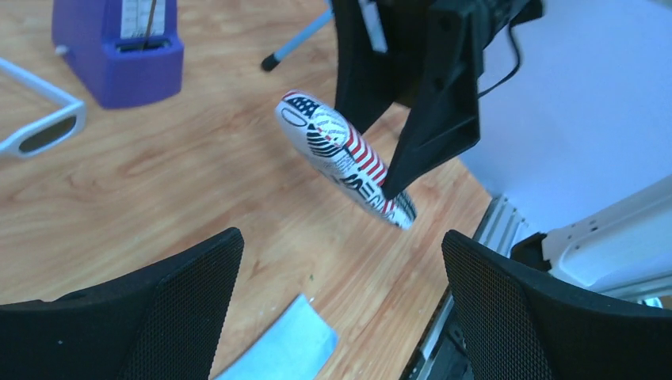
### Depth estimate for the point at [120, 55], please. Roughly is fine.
about 32cm

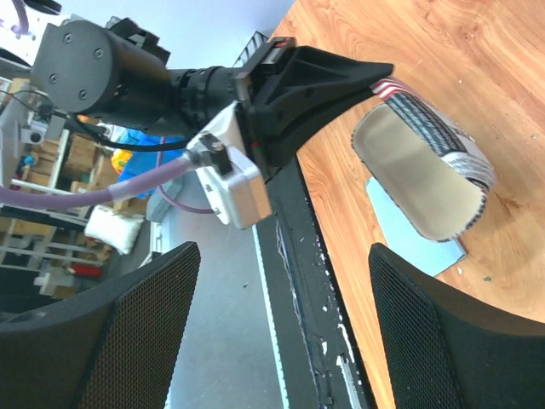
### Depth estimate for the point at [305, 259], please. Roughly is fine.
about 49cm

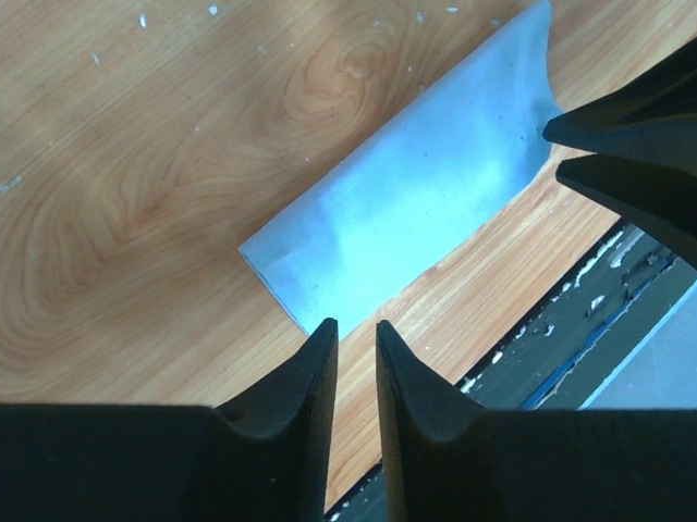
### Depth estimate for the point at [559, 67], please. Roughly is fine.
about 20cm

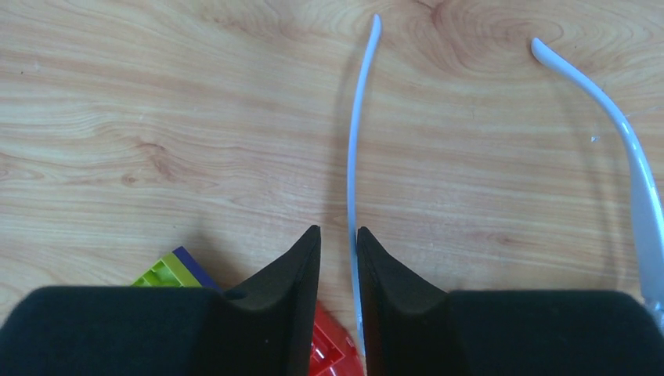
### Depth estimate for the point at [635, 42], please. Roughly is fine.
about 16cm

